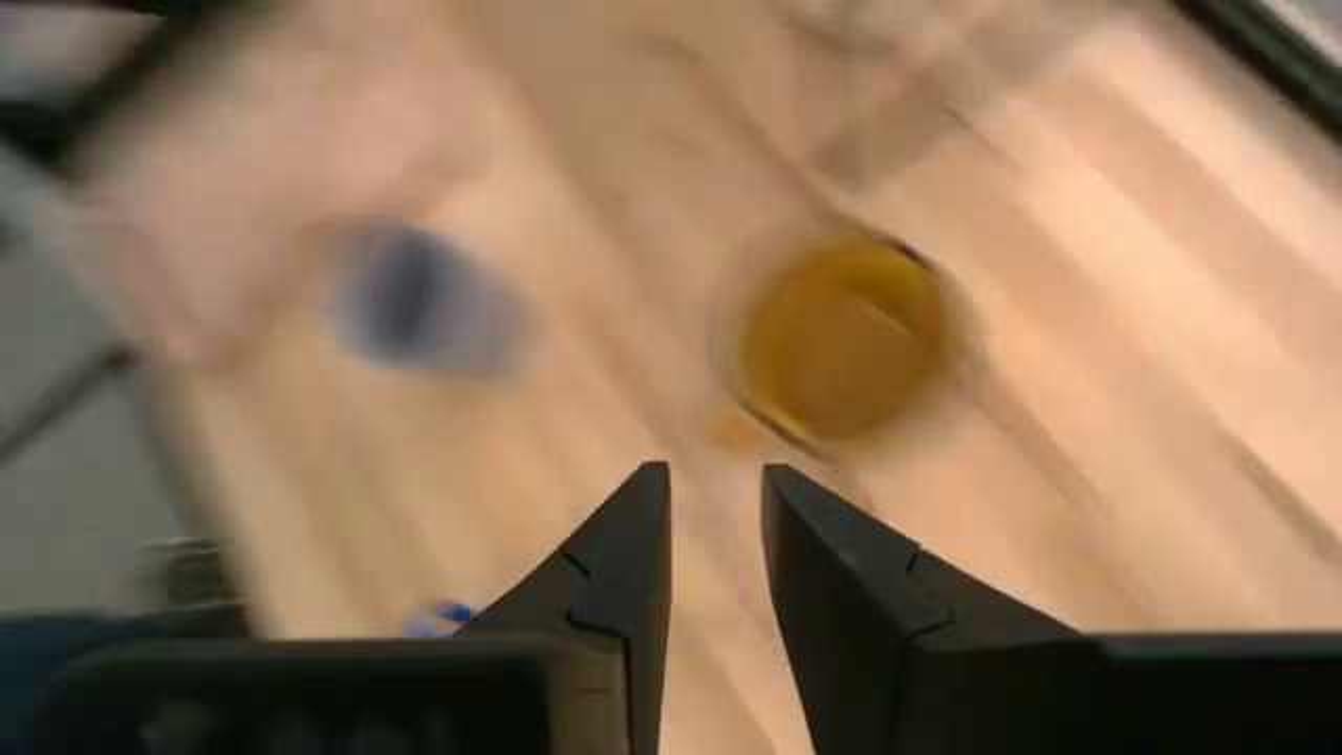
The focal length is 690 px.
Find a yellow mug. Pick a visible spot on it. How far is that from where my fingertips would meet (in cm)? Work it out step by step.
Where the fingertips would meet: at (736, 496), depth ≈ 10.9 cm
Yellow mug: at (839, 338), depth ≈ 41.8 cm
Forward = object depth − fingertip depth = 41.8 − 10.9 = 30.9 cm
Right of the fingertips ≈ 9.3 cm
Down from the fingertips ≈ -4.3 cm
Distance = √(forward² + right² + down²) = √(30.9² + 9.3² + (-4.3)²) = 32.6 cm
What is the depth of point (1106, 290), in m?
0.388
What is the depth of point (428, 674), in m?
0.035
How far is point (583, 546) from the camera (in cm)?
7.5
